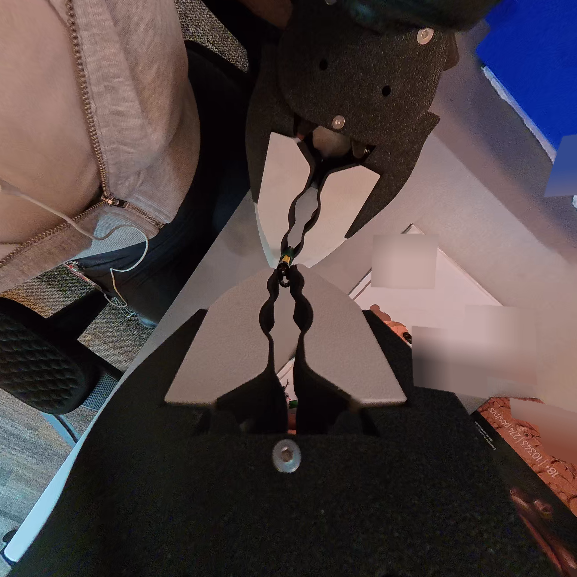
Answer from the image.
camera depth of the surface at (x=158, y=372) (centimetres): 7
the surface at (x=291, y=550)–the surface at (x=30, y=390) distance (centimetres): 48
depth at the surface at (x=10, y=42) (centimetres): 11
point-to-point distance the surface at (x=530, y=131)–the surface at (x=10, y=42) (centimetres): 34
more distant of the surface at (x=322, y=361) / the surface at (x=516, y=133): surface at (x=516, y=133)
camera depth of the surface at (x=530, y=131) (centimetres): 21
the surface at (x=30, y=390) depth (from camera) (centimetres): 34
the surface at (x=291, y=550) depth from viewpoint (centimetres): 4
